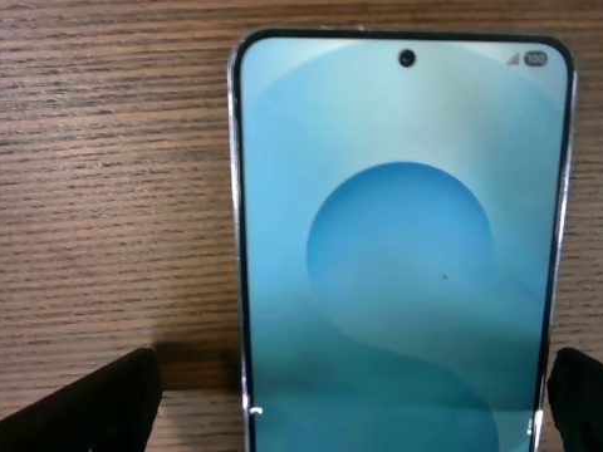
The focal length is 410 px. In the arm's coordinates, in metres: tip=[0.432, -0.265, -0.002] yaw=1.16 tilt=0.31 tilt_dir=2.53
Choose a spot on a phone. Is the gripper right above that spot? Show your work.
Phone: at (401, 126)
Going straight down, the gripper lands at: (354, 371)
Error right in the picture ~ 0.009 m
Error up in the picture ~ 0.056 m
Picture right, in the arm's axes = (cos(yaw), sin(yaw)) = (cos(1.16), sin(1.16)) = (0.399, 0.917)
Picture up, in the arm's axes = (-sin(yaw), cos(yaw)) = (-0.917, 0.399)
Move = error right * picture right + error up * picture up = 0.009 * (0.399, 0.917) + 0.056 * (-0.917, 0.399) = (-0.048, 0.031) m
Goal = tip + move = (0.432, -0.265) + (-0.048, 0.031) = (0.384, -0.234) m
Distance to move = sqrt((-0.048)**2 + 0.031**2) = 0.057 m
Lined up (within 0.02 m)? 0.057 >= 0.02, so no
